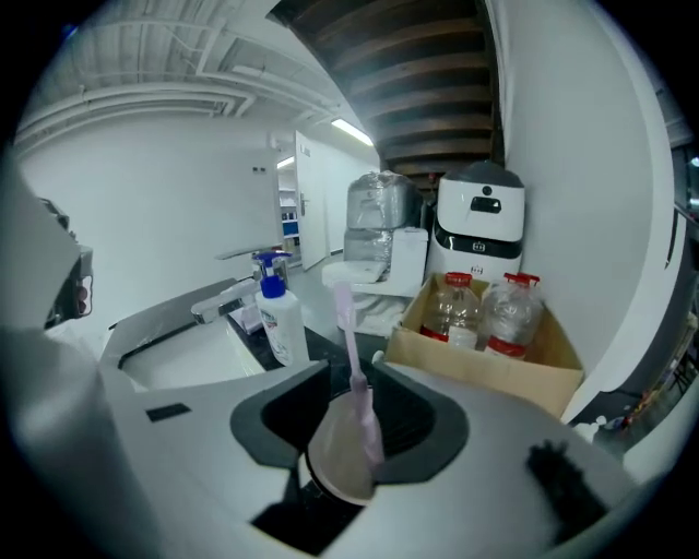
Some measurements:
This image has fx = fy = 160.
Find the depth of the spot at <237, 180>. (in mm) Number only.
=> 1604
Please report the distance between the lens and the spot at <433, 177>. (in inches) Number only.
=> 62.4
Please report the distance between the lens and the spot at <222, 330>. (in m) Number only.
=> 0.325
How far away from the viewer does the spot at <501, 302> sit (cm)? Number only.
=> 53.4
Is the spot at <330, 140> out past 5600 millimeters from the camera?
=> no
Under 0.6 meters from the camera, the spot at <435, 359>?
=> yes
